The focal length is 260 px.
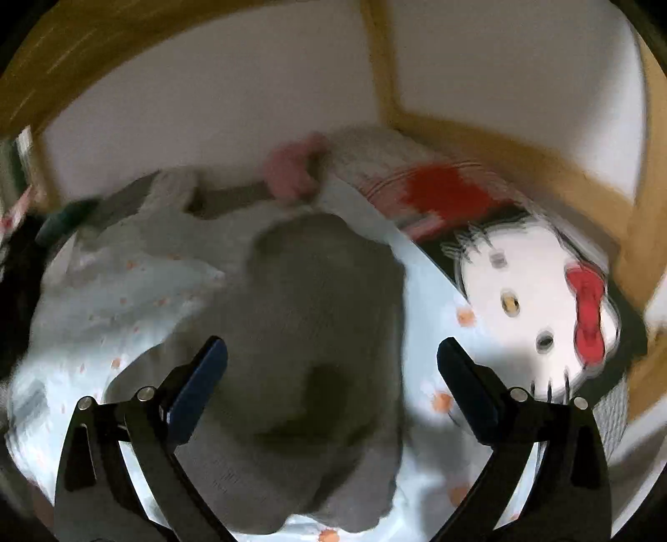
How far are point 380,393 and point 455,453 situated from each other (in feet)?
0.384

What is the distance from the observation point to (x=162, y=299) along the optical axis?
1.842 ft

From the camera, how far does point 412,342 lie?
31.8cm

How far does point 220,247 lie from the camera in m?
0.713

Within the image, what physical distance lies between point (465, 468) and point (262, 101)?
1219mm

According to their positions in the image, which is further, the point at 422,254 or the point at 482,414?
the point at 422,254

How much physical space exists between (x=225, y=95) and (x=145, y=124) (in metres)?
0.395

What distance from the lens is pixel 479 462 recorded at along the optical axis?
189 mm

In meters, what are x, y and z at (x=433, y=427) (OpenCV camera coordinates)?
(0.111, 0.177, 0.239)

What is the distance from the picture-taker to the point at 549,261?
11.44 inches

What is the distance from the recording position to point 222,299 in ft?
1.069

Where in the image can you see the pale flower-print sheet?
[104, 300]

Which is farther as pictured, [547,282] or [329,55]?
[329,55]

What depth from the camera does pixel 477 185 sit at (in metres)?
0.500

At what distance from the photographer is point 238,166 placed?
1037 millimetres

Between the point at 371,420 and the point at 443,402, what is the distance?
8.9 cm

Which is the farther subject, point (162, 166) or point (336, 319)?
point (162, 166)

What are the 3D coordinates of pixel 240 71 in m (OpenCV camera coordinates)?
(-0.380, -0.801, 0.746)
